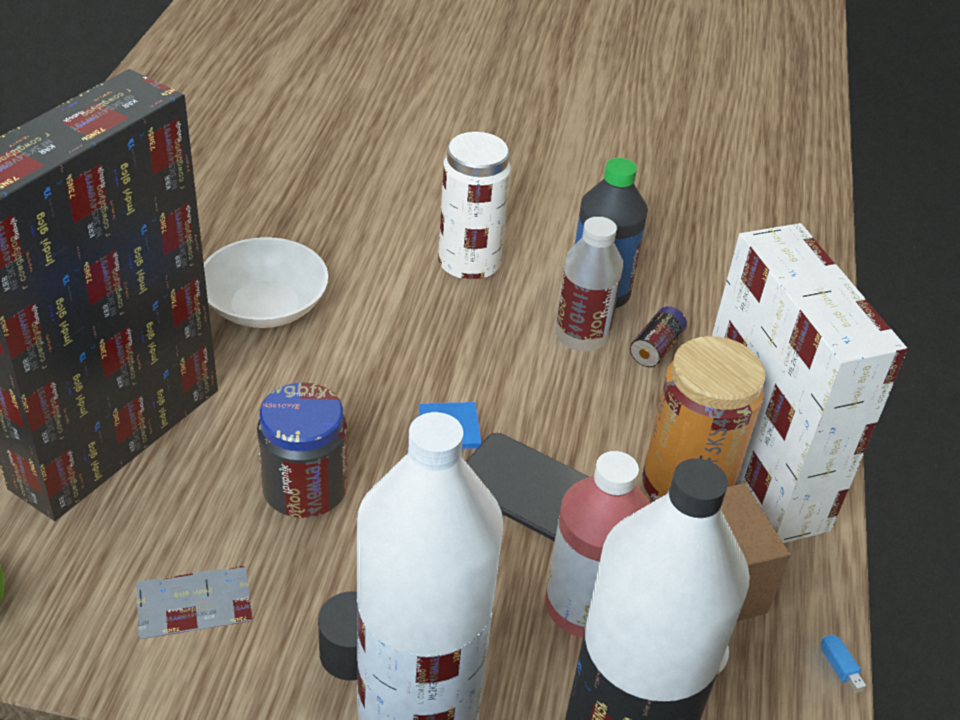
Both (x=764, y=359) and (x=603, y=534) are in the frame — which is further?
(x=764, y=359)

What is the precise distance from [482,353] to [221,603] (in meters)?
0.37

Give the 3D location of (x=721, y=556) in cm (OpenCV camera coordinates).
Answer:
(13.6, 11.1, 68.7)

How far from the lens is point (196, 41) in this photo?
1.58 meters

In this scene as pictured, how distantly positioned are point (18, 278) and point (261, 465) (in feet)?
0.84

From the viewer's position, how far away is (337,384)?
114.2cm

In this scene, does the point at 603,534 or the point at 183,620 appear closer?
the point at 603,534

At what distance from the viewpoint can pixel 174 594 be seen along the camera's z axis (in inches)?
37.77

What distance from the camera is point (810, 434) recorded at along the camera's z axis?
3.105 feet

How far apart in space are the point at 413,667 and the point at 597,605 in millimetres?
125

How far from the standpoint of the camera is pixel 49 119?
87.3 centimetres

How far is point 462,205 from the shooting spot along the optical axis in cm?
119.7

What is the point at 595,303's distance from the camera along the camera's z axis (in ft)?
3.79

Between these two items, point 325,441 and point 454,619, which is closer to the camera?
point 454,619

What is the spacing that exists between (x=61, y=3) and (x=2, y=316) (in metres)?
2.48

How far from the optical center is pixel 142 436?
105.5 centimetres

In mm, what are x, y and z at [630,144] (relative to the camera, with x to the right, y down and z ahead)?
(182, -261, 1474)
